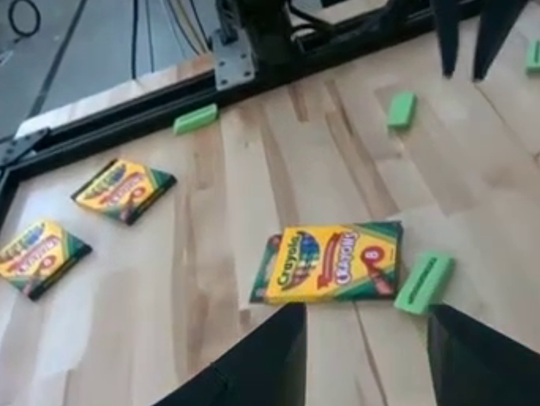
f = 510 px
**Question:** Where does the green block near x=419, y=294 sit laterally compared with the fingertips?
**Answer:** 0.056 meters right

**Question:** Given the gripper's current pointing direction, how far ahead of the fingertips is the green block near x=419, y=294?
**Answer:** approx. 0.216 meters

